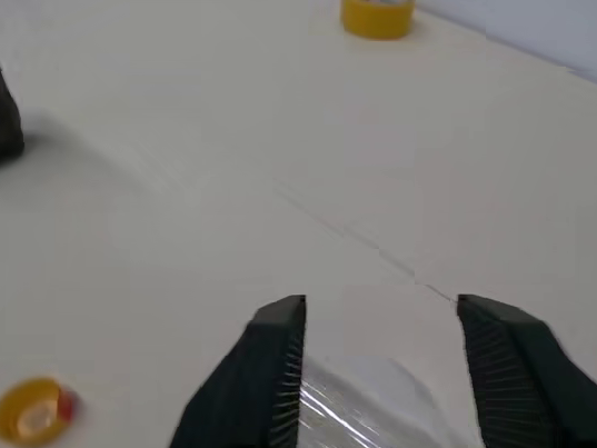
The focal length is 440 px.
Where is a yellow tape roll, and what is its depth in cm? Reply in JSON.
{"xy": [367, 19], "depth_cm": 49.0}
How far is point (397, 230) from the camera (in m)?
0.31
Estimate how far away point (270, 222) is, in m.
0.30
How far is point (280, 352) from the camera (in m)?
0.07
